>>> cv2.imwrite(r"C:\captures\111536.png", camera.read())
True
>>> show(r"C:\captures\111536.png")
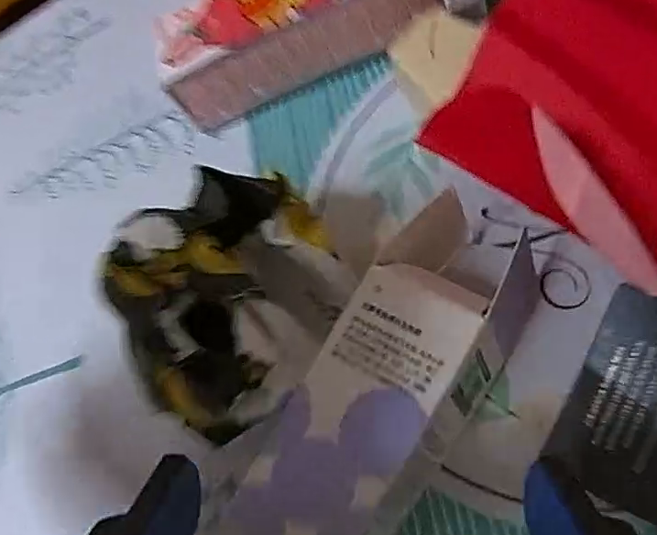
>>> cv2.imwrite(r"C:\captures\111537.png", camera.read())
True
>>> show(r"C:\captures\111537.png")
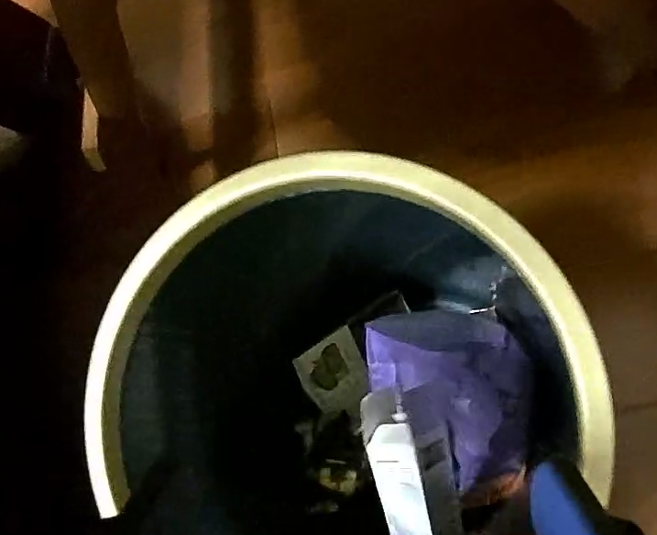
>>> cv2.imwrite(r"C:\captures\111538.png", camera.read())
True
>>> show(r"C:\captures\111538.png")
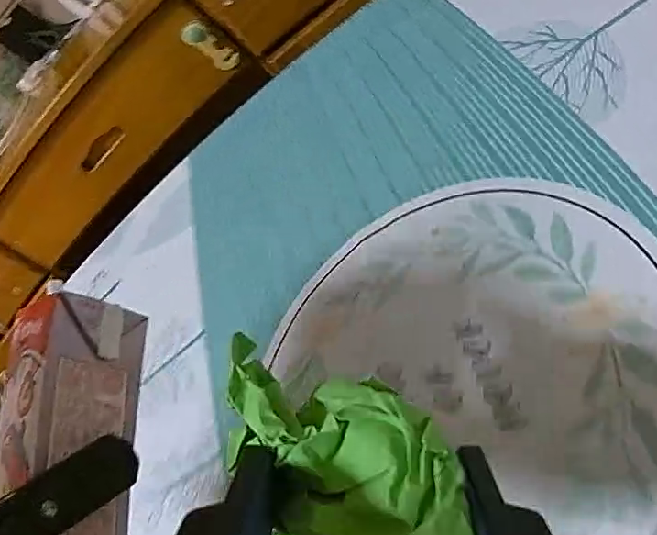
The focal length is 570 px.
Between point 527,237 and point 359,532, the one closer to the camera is point 359,532.
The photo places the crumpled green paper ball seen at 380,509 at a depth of 9.3 centimetres.
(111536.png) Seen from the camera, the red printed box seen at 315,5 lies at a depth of 19.9 centimetres.
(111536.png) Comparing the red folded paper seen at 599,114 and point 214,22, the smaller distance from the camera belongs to the red folded paper seen at 599,114.
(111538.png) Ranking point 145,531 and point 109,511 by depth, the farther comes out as point 145,531.
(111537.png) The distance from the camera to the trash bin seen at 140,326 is 26.9 centimetres.
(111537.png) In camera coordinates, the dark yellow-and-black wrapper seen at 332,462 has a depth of 39.6 centimetres.
